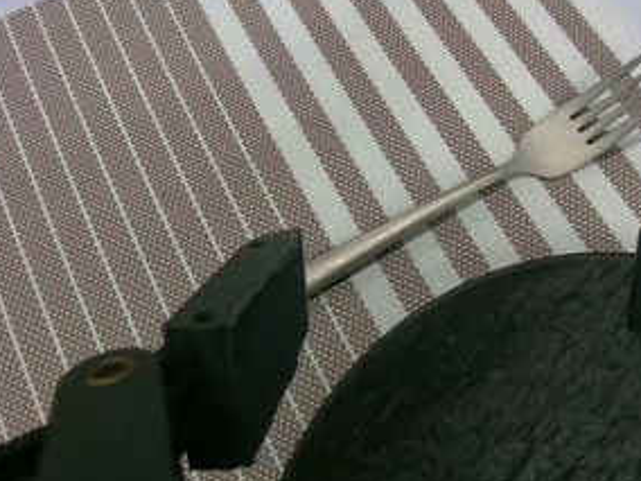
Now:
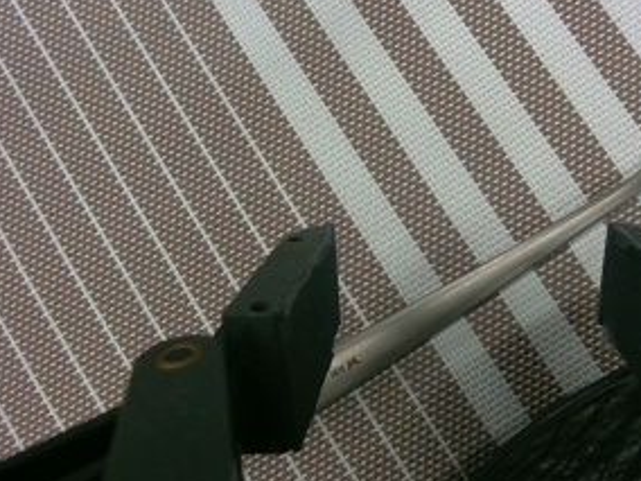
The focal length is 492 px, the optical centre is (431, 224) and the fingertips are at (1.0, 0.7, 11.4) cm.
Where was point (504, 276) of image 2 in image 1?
[405, 230]
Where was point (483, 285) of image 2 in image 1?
[390, 235]
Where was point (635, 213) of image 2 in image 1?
[505, 193]
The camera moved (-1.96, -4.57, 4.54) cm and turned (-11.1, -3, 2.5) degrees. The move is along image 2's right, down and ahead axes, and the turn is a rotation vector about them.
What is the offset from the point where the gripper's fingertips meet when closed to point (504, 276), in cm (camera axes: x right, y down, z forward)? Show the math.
In image 1: (405, 230)
Lens distortion: small
Corrected for the turn = (405, 230) rotated by (11.1, 3, -2.5) degrees = (429, 134)
Shift in y = 134 - 276 = -142 px
Pixels from centre = 134 - 224 = -90 px
Depth = (focal length · move down - pixels from centre · move ahead) / shift = (492 · (-4.57) - (-90) · 4.54) / (-142) = (-2248.44 - (-408.6)) / (-142) = -1839.84 / (-142) = 13.0 cm
Right of the camera = (x - centre x) · depth / focal length = (504 - 431) · 13.0 / 492 = 1.9 cm
Down from the camera = (y - centre y) · depth / focal length = (276 - 224) · 13.0 / 492 = 1.4 cm
Offset = (right, down, depth) - fingertips = (1.9, 1.4, 13.0) - (1.0, 0.7, 11.4) = (0.9, 0.7, 1.6) cm
If I closed now, would that point be between the fingertips? maybe
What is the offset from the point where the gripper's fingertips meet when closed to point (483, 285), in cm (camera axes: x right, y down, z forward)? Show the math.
In image 1: (390, 235)
Lens distortion: small
Corrected for the turn = (390, 235) rotated by (11.1, 3, -2.5) degrees = (414, 140)
Shift in y = 140 - 285 = -145 px
Pixels from centre = 140 - 224 = -84 px
Depth = (focal length · move down - pixels from centre · move ahead) / shift = (492 · (-4.57) - (-84) · 4.54) / (-145) = (-2248.44 - (-381.36)) / (-145) = -1867.08 / (-145) = 12.9 cm
Right of the camera = (x - centre x) · depth / focal length = (483 - 431) · 12.9 / 492 = 1.4 cm
Down from the camera = (y - centre y) · depth / focal length = (285 - 224) · 12.9 / 492 = 1.6 cm
Offset = (right, down, depth) - fingertips = (1.4, 1.6, 12.9) - (1.0, 0.7, 11.4) = (0.4, 0.9, 1.5) cm
If I closed now, would that point be between the fingertips? maybe
